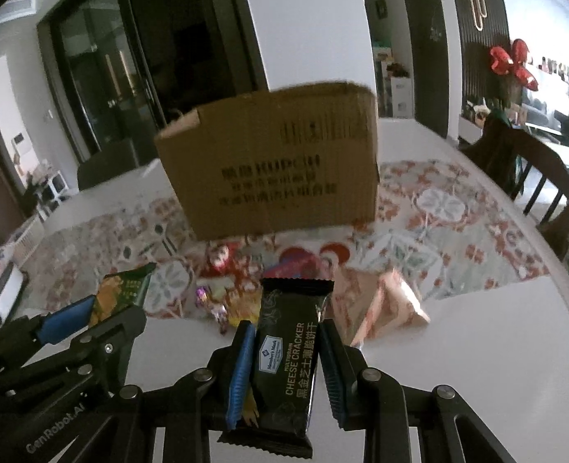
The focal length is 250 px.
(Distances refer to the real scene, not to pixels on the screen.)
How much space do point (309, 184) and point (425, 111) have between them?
3.299 metres

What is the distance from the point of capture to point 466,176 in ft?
1.126

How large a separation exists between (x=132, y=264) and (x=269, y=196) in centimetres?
22.9

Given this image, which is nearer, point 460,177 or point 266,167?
point 266,167

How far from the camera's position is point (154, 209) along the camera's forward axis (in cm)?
45.2

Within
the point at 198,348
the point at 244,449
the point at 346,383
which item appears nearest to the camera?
the point at 346,383

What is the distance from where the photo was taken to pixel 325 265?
0.255 m

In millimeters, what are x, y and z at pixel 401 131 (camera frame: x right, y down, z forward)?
(279, -249, 537)

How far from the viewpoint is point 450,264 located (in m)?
0.222

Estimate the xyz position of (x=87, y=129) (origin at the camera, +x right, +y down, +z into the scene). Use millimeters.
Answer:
(-1506, -835, 1412)

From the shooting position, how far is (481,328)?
16.0 cm

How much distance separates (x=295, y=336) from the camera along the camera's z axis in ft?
0.357

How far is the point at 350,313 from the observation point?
0.578 feet

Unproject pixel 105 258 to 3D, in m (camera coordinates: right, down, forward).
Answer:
(-0.309, 0.038, 0.359)

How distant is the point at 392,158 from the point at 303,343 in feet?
1.354

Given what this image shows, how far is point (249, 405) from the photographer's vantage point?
0.288 feet

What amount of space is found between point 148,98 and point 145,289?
1.716 metres

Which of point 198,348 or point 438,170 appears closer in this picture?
point 198,348

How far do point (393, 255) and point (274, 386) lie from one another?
0.199m

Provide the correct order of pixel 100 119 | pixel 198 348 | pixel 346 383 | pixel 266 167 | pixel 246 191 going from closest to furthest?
1. pixel 346 383
2. pixel 198 348
3. pixel 266 167
4. pixel 246 191
5. pixel 100 119

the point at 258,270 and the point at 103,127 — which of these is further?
the point at 103,127

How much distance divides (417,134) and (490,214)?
324 millimetres

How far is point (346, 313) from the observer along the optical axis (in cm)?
17.8
